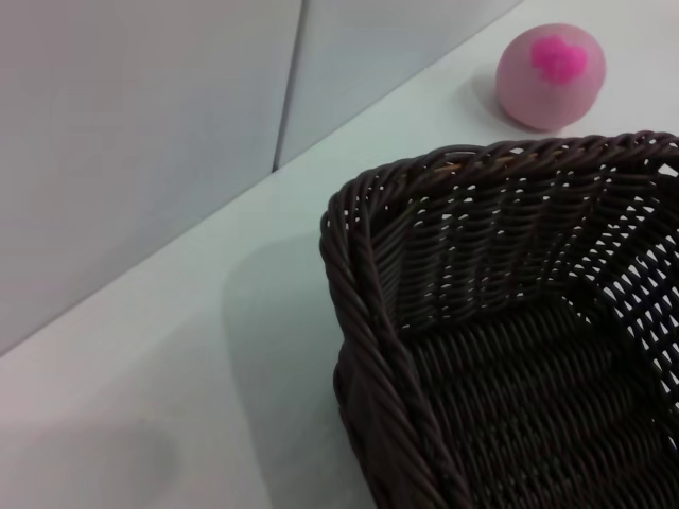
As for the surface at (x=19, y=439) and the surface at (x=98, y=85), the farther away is the surface at (x=19, y=439).
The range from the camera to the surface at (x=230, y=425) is 278 mm.
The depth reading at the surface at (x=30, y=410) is 267 mm.
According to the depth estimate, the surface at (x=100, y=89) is 221 mm from the camera.
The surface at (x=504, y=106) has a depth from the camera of 423 mm.
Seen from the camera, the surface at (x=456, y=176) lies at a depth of 246 mm.
